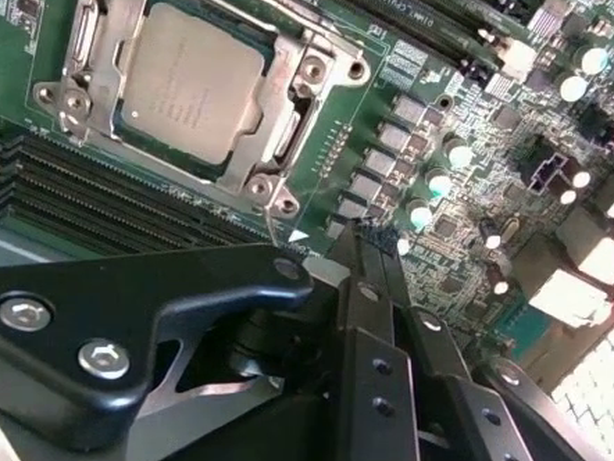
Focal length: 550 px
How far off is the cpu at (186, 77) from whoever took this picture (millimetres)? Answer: 179 millimetres.
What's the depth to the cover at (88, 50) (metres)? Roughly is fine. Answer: 0.18 metres.
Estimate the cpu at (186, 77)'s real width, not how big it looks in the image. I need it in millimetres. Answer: 44 millimetres.
